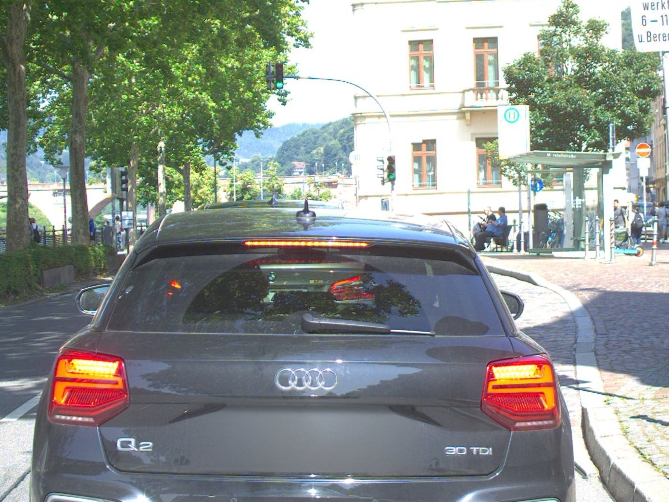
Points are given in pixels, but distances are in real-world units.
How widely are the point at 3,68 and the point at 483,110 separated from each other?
1207 inches

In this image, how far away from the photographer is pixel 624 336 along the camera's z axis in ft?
56.7

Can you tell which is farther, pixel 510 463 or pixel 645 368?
pixel 645 368

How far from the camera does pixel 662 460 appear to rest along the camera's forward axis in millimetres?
8803

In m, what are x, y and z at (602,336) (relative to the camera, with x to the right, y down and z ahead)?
(2.83, 0.90, 17.41)

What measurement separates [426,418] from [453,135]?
64.1 m

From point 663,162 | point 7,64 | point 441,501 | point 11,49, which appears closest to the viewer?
point 441,501

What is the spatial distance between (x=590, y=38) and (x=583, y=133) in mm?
2664

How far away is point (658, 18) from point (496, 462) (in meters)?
6.57

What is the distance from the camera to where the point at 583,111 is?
4269 centimetres

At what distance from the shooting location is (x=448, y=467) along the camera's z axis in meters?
5.02

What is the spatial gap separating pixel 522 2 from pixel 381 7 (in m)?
5.88

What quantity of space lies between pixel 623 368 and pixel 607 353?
1.41 m

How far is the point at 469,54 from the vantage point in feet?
225

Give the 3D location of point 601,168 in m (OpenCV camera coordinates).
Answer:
(5.85, -1.80, 36.16)

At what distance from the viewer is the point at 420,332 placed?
530 cm

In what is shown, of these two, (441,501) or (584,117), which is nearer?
(441,501)

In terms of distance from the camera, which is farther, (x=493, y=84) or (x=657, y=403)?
(x=493, y=84)

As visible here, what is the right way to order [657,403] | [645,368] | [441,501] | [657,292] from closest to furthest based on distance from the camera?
[441,501] < [657,403] < [645,368] < [657,292]

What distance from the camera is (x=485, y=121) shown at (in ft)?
225

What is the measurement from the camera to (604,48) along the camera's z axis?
4266 cm

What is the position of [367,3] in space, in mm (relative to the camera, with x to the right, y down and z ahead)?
(1383, -10374, 69549)

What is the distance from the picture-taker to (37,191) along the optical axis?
129 feet
